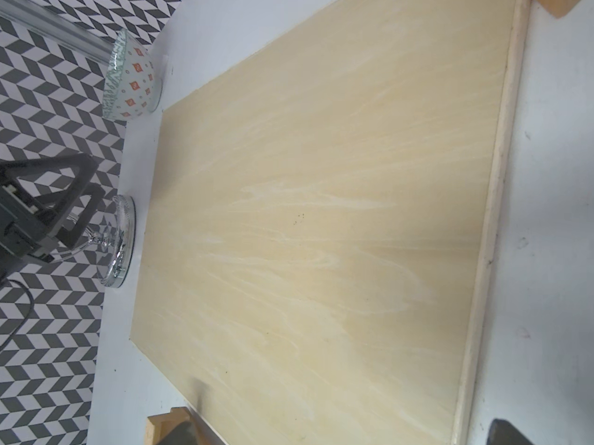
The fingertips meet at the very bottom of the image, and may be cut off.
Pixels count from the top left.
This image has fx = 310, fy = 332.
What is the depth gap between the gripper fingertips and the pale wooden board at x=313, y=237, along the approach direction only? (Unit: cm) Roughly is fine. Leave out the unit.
12
